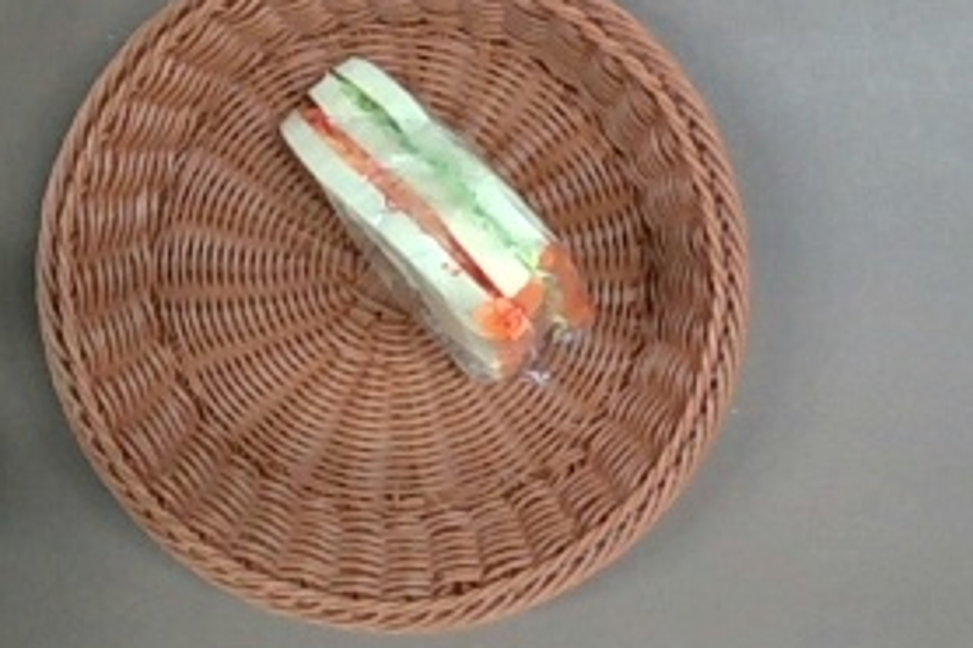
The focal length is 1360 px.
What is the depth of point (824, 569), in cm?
62.5
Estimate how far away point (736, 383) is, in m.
0.615
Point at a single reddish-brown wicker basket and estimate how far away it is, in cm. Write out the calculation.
Position in the image: (190, 425)
Edge pixels: (36, 278), (747, 278)
Apparent span = 747 - 36 = 711 px
True span ≈ 29.4 cm
Depth = focal length * true span / apparent span = 1360 * 29.4 / 711 = 56.2 cm
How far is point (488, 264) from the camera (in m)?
0.483
